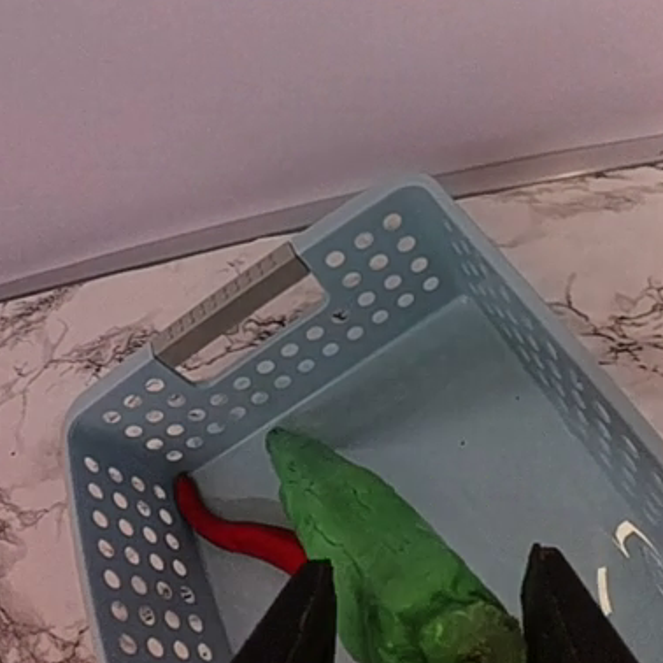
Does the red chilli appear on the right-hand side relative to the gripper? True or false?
False
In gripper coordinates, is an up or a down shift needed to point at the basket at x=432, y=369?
Move down.
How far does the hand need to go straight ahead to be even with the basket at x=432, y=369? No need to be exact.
About 180mm, forward only.
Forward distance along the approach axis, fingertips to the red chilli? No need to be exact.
Something like 110mm.
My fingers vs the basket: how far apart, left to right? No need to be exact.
Best guess: 6mm to the right.
